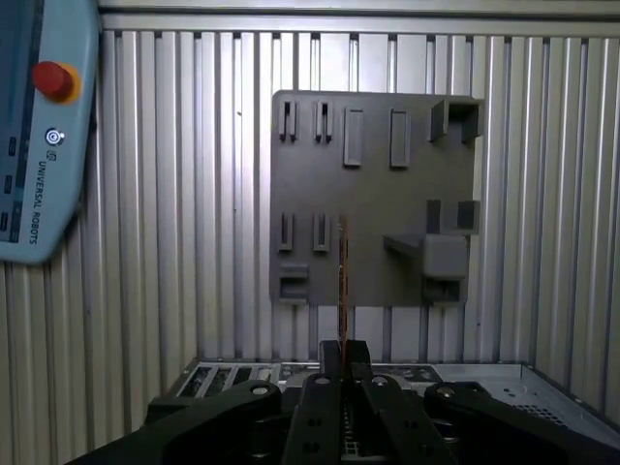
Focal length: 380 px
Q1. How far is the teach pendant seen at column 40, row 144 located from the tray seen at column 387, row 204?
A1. 33.7 cm

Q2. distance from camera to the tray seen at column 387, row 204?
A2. 38.8 cm

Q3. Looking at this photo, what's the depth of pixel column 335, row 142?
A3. 38.3 cm

